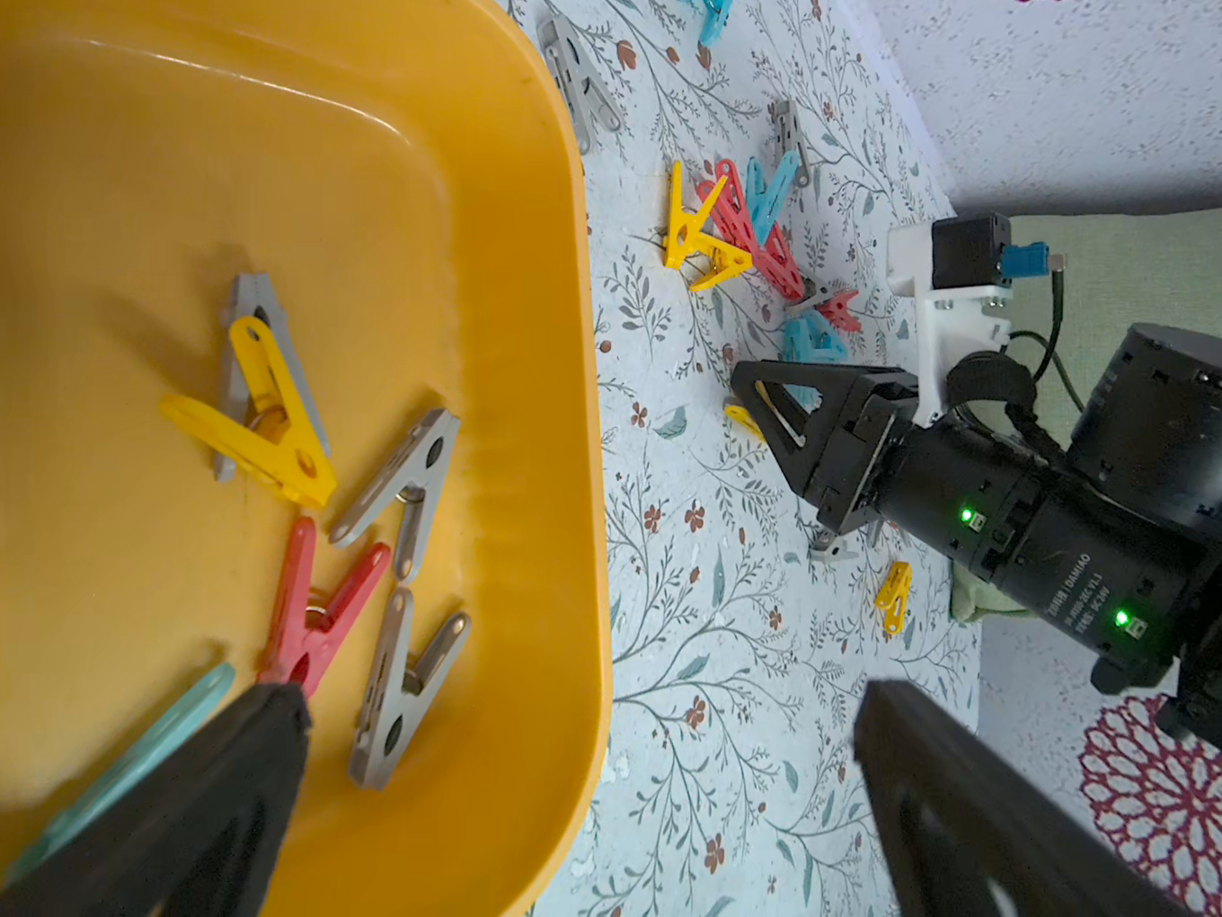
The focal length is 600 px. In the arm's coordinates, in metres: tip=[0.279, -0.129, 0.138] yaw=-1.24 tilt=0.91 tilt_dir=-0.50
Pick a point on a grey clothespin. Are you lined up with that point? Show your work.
Grey clothespin: at (402, 689)
Going straight down, the gripper lands at: (311, 578)
Error right in the picture ≈ 0.029 m
Error up in the picture ≈ -0.038 m
Picture right, in the arm's axes = (cos(yaw), sin(yaw)) = (cos(-1.24), sin(-1.24)) = (0.325, -0.946)
Picture up, in the arm's axes = (-sin(yaw), cos(yaw)) = (0.946, 0.325)
Move = error right × picture right + error up × picture up = 0.029 × (0.325, -0.946) + (-0.038) × (0.946, 0.325) = (-0.027, -0.040) m
Goal = tip + move = (0.279, -0.129) + (-0.027, -0.040) = (0.252, -0.169) m
Length of the move = √((-0.027)² + (-0.040)²) = 0.048 m
Lined up (within 0.02 m)? 0.048 ≥ 0.02, so no
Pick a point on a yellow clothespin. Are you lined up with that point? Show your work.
Yellow clothespin: at (276, 447)
Going straight down, the gripper lands at: (311, 578)
Error right in the picture ≈ -0.016 m
Error up in the picture ≈ 0.038 m
Picture right, in the arm's axes = (cos(yaw), sin(yaw)) = (cos(-1.24), sin(-1.24)) = (0.325, -0.946)
Picture up, in the arm's axes = (-sin(yaw), cos(yaw)) = (0.946, 0.325)
Move = error right × picture right + error up × picture up = -0.016 × (0.325, -0.946) + 0.038 × (0.946, 0.325) = (0.031, 0.027) m
Goal = tip + move = (0.279, -0.129) + (0.031, 0.027) = (0.310, -0.102) m
Length of the move = √(0.031² + 0.027²) = 0.041 m
Lined up (within 0.02 m)? 0.041 ≥ 0.02, so no
